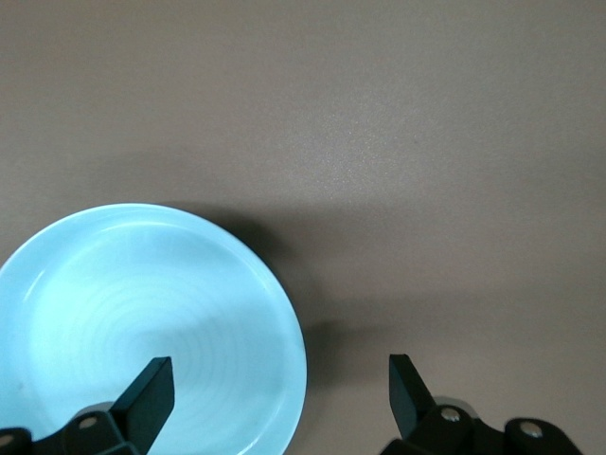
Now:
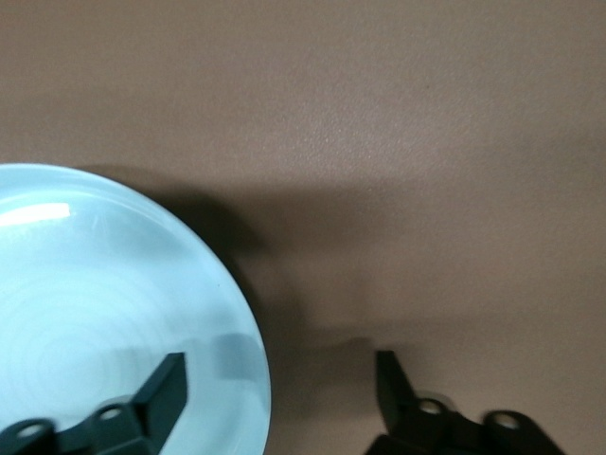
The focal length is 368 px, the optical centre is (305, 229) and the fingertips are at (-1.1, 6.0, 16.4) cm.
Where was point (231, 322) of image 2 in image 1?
[275, 314]
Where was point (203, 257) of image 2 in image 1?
[253, 266]
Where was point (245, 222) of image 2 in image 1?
[282, 239]
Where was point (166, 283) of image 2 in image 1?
[223, 286]
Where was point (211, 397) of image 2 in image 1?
[258, 372]
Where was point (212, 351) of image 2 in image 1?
[259, 335]
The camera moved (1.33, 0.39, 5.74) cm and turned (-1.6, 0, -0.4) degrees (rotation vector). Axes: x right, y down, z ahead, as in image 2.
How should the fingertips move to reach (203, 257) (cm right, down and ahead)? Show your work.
Match in image 1: (253, 266)
Lens distortion: small
Without the rotation = (253, 266) rotated by (1.6, 0, 0.4) degrees = (253, 255)
Parallax in x = 253 - 203 = 50 px
Pixels from centre = 253 - 305 = -52 px
Depth = (focal length * move right - pixels from centre * move ahead) / parallax = (368 * 1.33 - (-52) * 5.74) / 50 = (489.44 - (-298.48)) / 50 = 787.92 / 50 = 15.8 cm
Right of the camera = (x - centre x) * depth / focal length = (203 - 305) * 15.8 / 368 = -4.4 cm
Down from the camera = (y - centre y) * depth / focal length = (257 - 229) * 15.8 / 368 = 1.2 cm
Offset = (right, down, depth) - fingertips = (-4.4, 1.2, 15.8) - (-1.1, 6.0, 16.4) = (-3.3, -4.8, -0.6) cm
Would closing now pinch that exact spot? no
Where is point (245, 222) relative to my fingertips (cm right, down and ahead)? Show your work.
Match in image 1: (282, 239)
Lens distortion: small
Without the rotation = (282, 239) rotated by (1.6, 0, 0.4) degrees = (282, 229)
Parallax in x = 282 - 245 = 37 px
Pixels from centre = 282 - 305 = -23 px
Depth = (focal length * move right - pixels from centre * move ahead) / parallax = (368 * 1.33 - (-23) * 5.74) / 37 = (489.44 - (-132.02)) / 37 = 621.46 / 37 = 16.8 cm
Right of the camera = (x - centre x) * depth / focal length = (245 - 305) * 16.8 / 368 = -2.7 cm
Down from the camera = (y - centre y) * depth / focal length = (222 - 229) * 16.8 / 368 = -0.3 cm
Offset = (right, down, depth) - fingertips = (-2.7, -0.3, 16.8) - (-1.1, 6.0, 16.4) = (-1.6, -6.3, 0.4) cm
Would closing now pinch that exact spot? no
